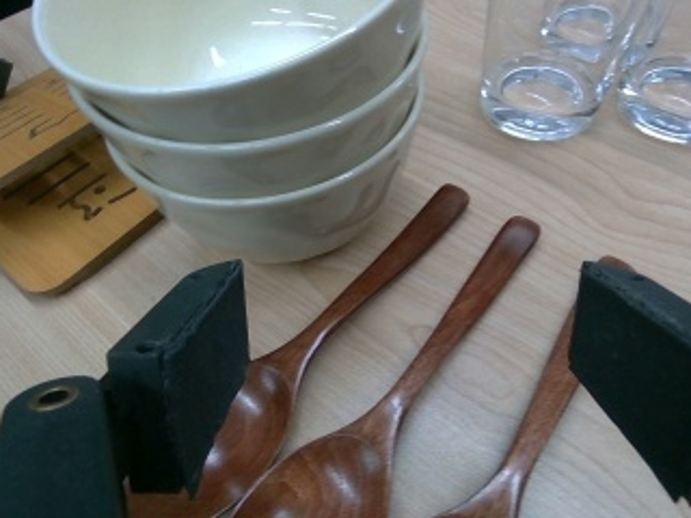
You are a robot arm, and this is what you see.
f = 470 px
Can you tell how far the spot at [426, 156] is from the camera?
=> 244 millimeters
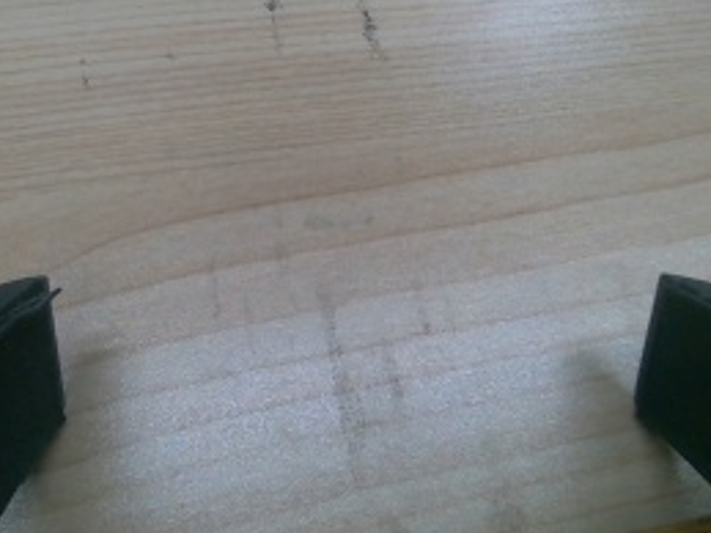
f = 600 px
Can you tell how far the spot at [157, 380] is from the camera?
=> 102 millimeters
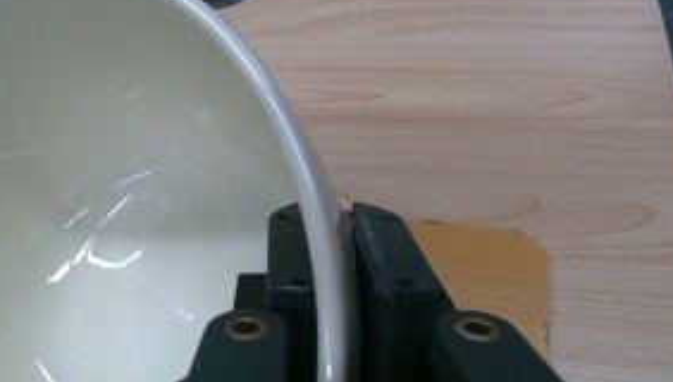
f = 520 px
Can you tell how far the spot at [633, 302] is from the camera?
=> 203 millimeters
